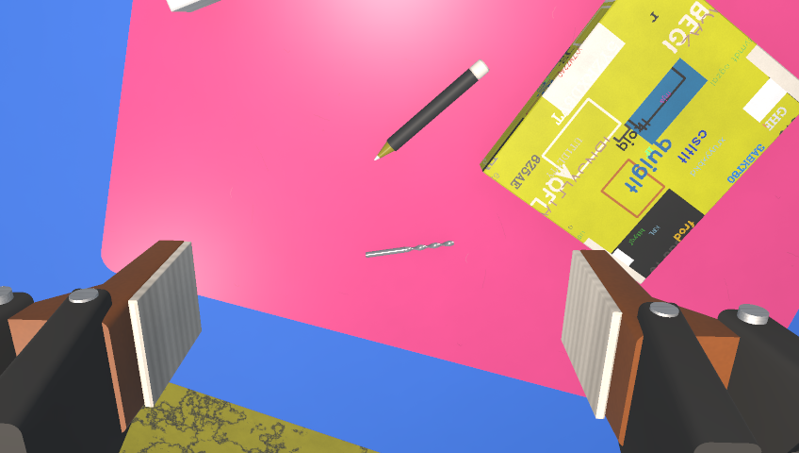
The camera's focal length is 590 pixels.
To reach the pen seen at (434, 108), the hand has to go right.
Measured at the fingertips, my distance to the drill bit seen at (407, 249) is 32 cm.
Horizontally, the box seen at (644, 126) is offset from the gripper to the right.
